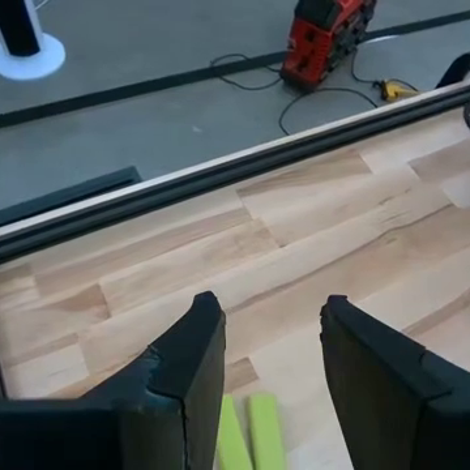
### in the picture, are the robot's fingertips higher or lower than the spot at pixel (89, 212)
lower

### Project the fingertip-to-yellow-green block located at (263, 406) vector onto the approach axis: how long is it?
19.7cm

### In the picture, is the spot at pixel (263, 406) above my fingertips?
no

